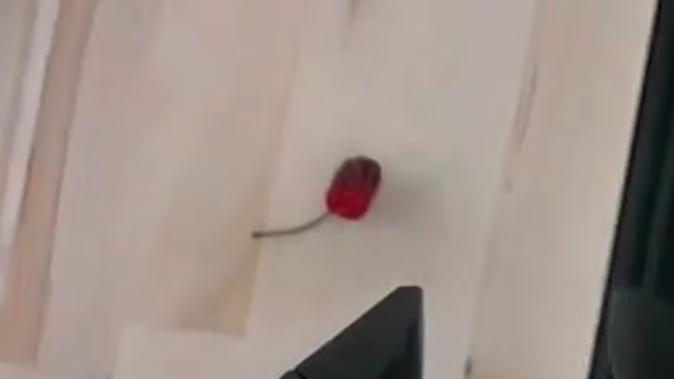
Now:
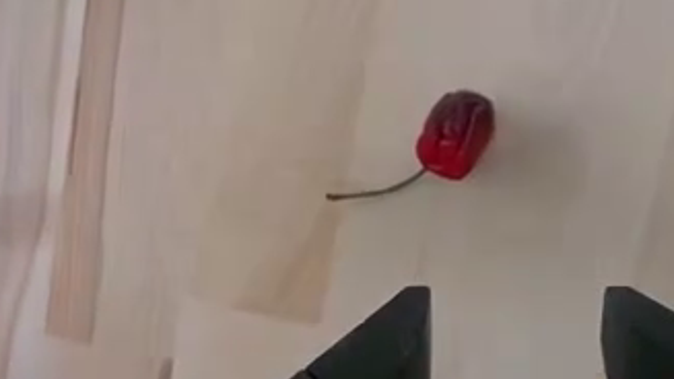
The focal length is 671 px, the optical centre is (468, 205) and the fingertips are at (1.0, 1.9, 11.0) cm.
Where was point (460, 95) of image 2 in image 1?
[358, 159]
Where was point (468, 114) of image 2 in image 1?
[365, 172]
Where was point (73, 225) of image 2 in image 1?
[22, 266]
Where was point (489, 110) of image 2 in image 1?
[378, 169]
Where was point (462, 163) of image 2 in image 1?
[359, 208]
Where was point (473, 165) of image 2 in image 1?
[366, 209]
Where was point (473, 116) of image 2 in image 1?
[368, 174]
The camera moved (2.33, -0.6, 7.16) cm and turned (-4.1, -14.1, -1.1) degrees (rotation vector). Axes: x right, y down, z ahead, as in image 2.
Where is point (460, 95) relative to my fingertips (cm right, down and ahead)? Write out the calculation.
In image 1: (358, 159)
Lens distortion: small
Corrected for the turn = (358, 159) rotated by (4.1, 14.1, 1.1) degrees = (525, 110)
Parallax in x = 525 - 460 = 65 px
Pixels from centre = 525 - 468 = 57 px
Depth = (focal length × move right - pixels from centre × move ahead) / parallax = (671 × 2.33 - 57 × 7.16) / 65 = (1563.43 - 408.12) / 65 = 1155.31 / 65 = 17.8 cm
Right of the camera = (x - centre x) × depth / focal length = (460 - 468) × 17.8 / 671 = -0.2 cm
Down from the camera = (y - centre y) × depth / focal length = (95 - 205) × 17.8 / 671 = -2.9 cm
From the fingertips = (right, down, depth) - fingertips = (-0.2, -2.9, 17.8) - (1.0, 1.9, 11.0) = (-1.2, -4.8, 6.8) cm
Between the fingers? no
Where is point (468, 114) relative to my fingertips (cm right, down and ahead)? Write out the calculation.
In image 1: (365, 172)
Lens distortion: small
Corrected for the turn = (365, 172) rotated by (4.1, 14.1, 1.1) degrees = (532, 123)
Parallax in x = 532 - 468 = 64 px
Pixels from centre = 532 - 468 = 64 px
Depth = (focal length × move right - pixels from centre × move ahead) / parallax = (671 × 2.33 - 64 × 7.16) / 64 = (1563.43 - 458.24) / 64 = 1105.19 / 64 = 17.3 cm
Right of the camera = (x - centre x) × depth / focal length = (468 - 468) × 17.3 / 671 = 0.0 cm
Down from the camera = (y - centre y) × depth / focal length = (114 - 205) × 17.3 / 671 = -2.3 cm
From the fingertips = (right, down, depth) - fingertips = (0.0, -2.3, 17.3) - (1.0, 1.9, 11.0) = (-1.0, -4.2, 6.3) cm
Between the fingers? no
